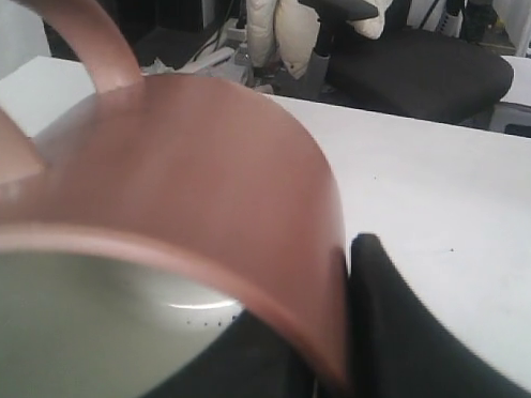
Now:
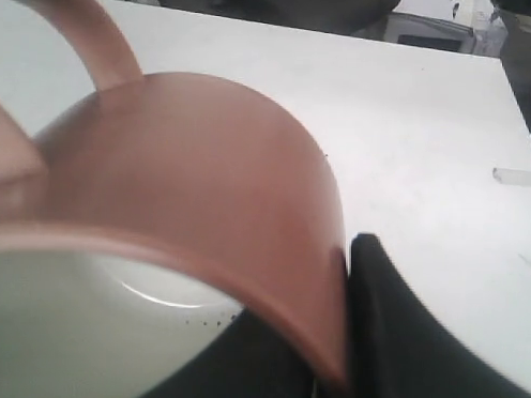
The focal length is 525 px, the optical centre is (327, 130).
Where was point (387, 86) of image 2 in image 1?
[510, 180]
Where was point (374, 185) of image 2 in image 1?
[503, 286]
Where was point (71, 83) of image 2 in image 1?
hidden
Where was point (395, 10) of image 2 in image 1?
[503, 99]
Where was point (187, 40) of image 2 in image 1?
[312, 129]
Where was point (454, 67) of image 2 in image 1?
out of view
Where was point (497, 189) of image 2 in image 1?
out of view
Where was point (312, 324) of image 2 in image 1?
on the gripper
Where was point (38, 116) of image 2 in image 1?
hidden
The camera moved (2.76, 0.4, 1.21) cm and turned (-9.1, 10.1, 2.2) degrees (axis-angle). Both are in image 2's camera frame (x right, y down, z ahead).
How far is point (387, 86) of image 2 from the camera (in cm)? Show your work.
Match in image 1: (510, 180)
Lens distortion: small
With the camera's turn undone = (510, 180) rotated by (9.1, -10.1, -2.2) degrees = (411, 91)
Parallax in x = 411 - 387 = 24 px
Pixels from centre = 411 - 327 = 84 px
Depth = (focal length * move right - pixels from centre * move ahead) / parallax = (525 * 2.76 - 84 * 1.21) / 24 = (1449 - 101.64) / 24 = 1347.36 / 24 = 56.1 cm
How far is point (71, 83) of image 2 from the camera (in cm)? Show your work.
Match in image 1: hidden, so can't triangulate
Estimated depth: about 48.7 cm
